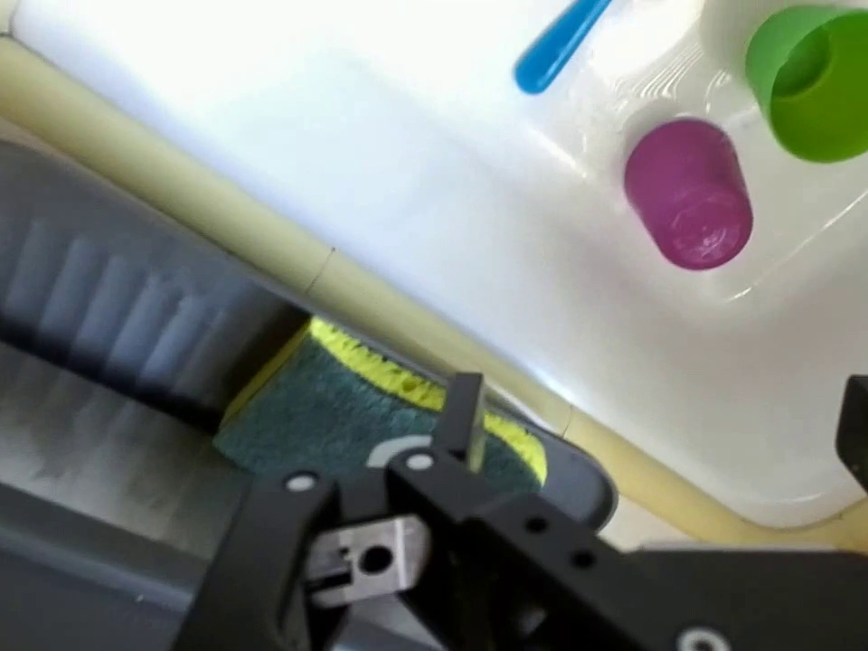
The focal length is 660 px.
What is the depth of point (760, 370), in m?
0.482
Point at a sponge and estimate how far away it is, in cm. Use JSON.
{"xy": [348, 407], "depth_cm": 25.0}
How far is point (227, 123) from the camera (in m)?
0.288
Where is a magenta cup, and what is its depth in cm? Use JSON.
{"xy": [688, 193], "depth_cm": 37.7}
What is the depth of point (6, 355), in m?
0.241
